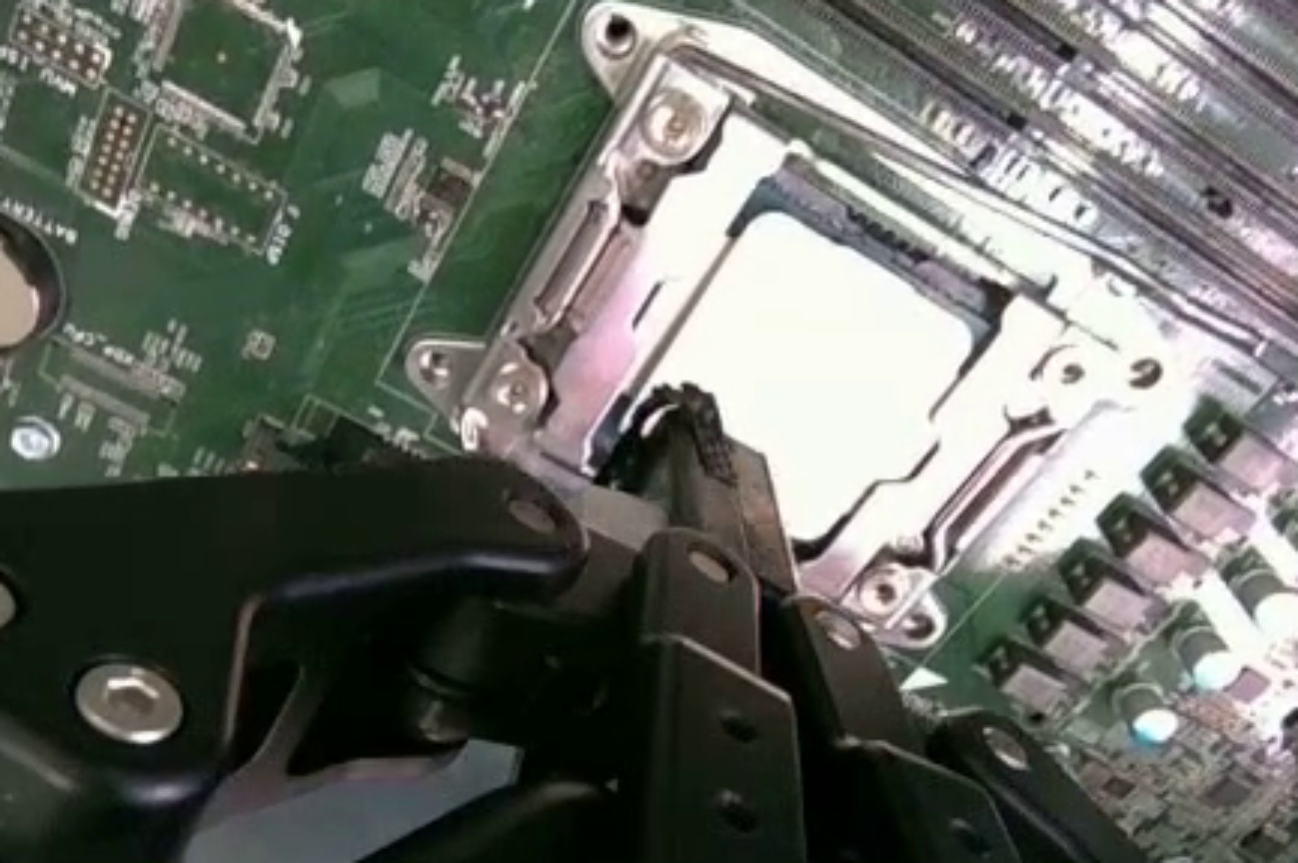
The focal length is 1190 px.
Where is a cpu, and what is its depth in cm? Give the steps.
Pixel: (822, 352)
Edges: (697, 306), (919, 454)
Size in the image = sqrt((919 - 697)**2 + (454 - 306)**2) = 267 px
True size ~ 4.2 cm
Depth = focal length * true size / size in the image = 1190 * 4.2 / 267 = 18.7 cm
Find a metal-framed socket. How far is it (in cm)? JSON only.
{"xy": [550, 304], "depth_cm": 17.5}
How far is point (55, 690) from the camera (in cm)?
7.2
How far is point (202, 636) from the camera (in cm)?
8.2
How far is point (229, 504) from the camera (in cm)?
9.6
